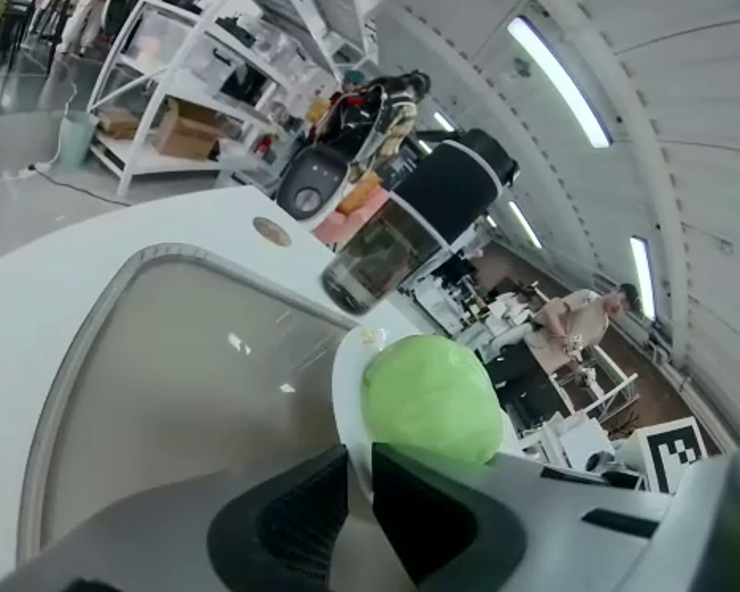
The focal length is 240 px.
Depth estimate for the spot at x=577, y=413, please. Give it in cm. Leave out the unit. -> 134.5
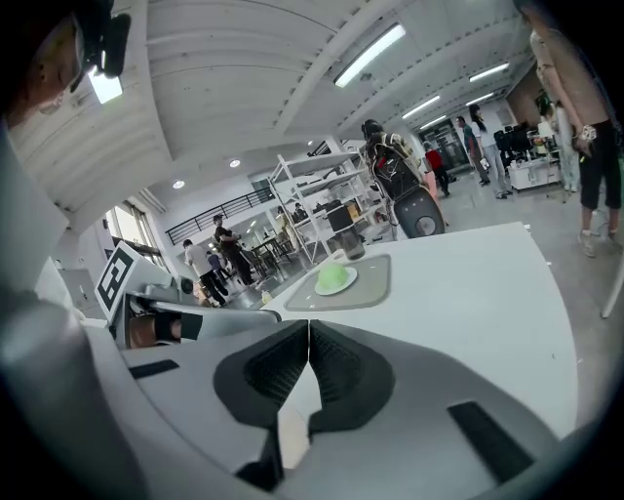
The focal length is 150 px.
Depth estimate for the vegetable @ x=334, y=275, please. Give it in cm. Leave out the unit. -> 44.0
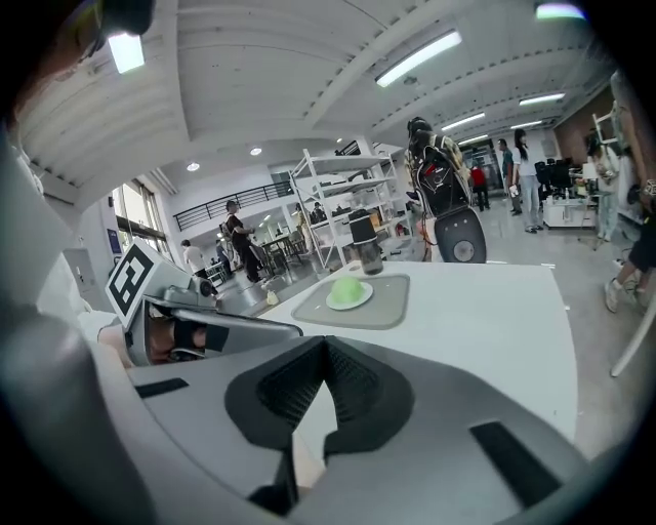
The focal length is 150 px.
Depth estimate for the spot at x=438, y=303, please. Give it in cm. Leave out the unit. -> 31.8
